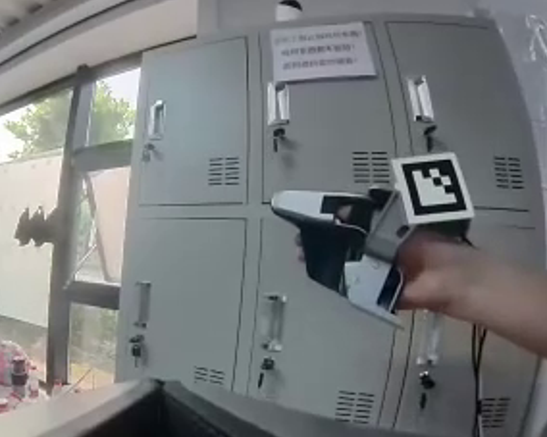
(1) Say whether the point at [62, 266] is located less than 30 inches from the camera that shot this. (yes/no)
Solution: no
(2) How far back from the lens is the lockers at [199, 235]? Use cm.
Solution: The depth is 59.6 centimetres.
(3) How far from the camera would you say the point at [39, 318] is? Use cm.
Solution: Depth: 132.9 centimetres.
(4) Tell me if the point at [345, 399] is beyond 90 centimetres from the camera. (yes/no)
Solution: no
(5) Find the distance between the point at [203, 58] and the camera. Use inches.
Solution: 26.5 inches, roughly.
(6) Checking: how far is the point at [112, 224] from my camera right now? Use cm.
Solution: About 144.0 centimetres.
